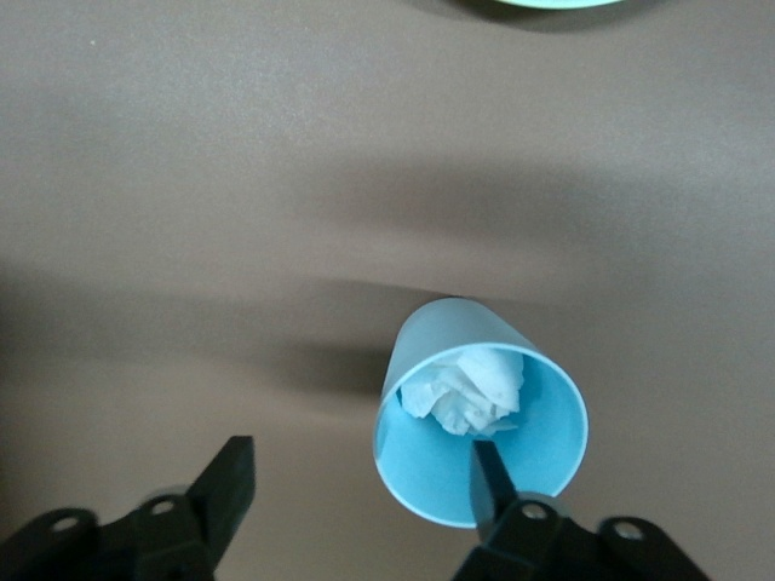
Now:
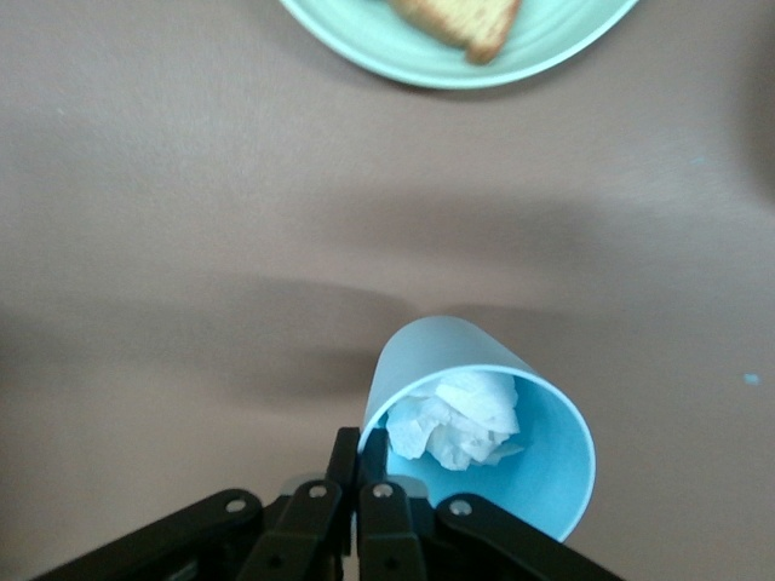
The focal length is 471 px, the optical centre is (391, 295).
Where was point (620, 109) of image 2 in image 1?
[736, 38]
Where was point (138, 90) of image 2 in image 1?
[181, 17]
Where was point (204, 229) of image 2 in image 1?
[254, 180]
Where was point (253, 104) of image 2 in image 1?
[312, 34]
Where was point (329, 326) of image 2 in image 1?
[392, 290]
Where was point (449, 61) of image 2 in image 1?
out of view
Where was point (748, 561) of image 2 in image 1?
out of view
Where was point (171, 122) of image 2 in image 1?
[218, 56]
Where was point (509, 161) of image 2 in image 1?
[601, 102]
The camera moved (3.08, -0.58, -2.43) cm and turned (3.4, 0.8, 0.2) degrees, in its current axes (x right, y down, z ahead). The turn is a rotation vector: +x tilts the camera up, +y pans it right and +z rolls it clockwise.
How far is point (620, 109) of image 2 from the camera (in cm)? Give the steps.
In image 1: (736, 38)
Lens distortion: small
With the camera's turn undone = (736, 38) rotated by (-3.4, -0.8, -0.2) degrees = (715, 74)
Parallax in x = 715 - 620 = 95 px
Pixels from centre = 715 - 391 = 324 px
Depth = (focal length * move right - pixels from centre * move ahead) / parallax = (471 * 3.08 - 324 * (-2.43)) / 95 = (1450.68 - (-787.32)) / 95 = 2238 / 95 = 23.6 cm
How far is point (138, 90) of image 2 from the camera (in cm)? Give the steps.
In image 1: (181, 17)
Lens distortion: small
With the camera's turn undone = (181, 17) rotated by (-3.4, -0.8, -0.2) degrees = (179, 53)
Parallax in x = 179 - 138 = 41 px
Pixels from centre = 179 - 391 = -212 px
Depth = (focal length * move right - pixels from centre * move ahead) / parallax = (471 * 3.08 - (-212) * (-2.43)) / 41 = (1450.68 - 515.16) / 41 = 935.52 / 41 = 22.8 cm
